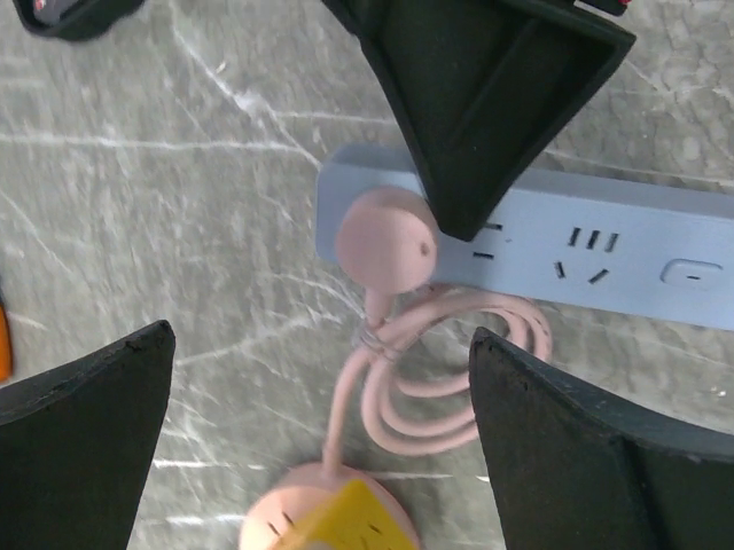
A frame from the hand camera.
Q1. Sideways move to line up with the power strip, please.
A1. Right 5 inches

Q2. After a 0.68 inches push forward along its pointing axis, is the end effector still shy of the power strip?
A2. Yep

